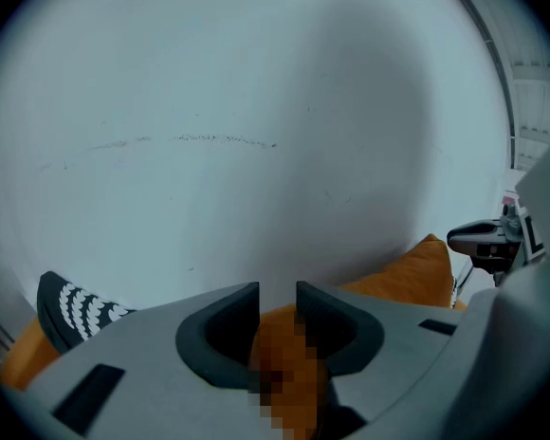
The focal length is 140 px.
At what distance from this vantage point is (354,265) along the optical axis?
0.220m

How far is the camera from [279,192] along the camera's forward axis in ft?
0.499

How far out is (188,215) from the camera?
0.146 m

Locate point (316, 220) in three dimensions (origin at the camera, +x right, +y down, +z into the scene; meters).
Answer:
(0.051, 0.001, 0.173)

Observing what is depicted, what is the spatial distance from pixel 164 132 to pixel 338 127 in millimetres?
182

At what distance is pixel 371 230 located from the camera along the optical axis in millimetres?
197

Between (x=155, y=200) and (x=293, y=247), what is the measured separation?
0.571ft

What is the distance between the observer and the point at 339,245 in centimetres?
19.6

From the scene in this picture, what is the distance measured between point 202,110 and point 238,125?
0.039 meters

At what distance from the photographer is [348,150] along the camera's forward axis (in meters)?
0.143

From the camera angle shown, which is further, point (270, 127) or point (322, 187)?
point (322, 187)

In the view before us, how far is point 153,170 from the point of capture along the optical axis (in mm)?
121

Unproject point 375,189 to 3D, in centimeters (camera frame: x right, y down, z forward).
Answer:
(13.8, -4.1, 16.9)

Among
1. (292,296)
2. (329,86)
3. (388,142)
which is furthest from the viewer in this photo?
(292,296)

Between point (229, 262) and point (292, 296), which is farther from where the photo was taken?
point (292, 296)

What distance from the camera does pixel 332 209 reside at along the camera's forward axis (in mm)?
170

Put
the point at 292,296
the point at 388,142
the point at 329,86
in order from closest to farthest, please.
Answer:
the point at 329,86 → the point at 388,142 → the point at 292,296

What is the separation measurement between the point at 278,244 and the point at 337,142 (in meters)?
0.138

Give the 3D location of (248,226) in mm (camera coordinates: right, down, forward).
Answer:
(-30, 7, 162)

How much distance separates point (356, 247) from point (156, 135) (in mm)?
292

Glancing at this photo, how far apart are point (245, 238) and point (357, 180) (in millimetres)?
154

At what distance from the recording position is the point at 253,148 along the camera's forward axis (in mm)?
130

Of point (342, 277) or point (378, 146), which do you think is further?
point (342, 277)
